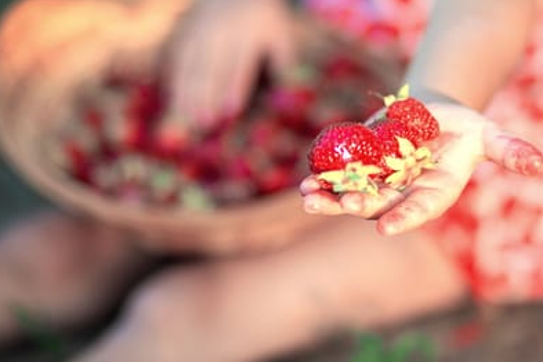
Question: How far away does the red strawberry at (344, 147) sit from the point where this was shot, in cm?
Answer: About 63.0 cm.

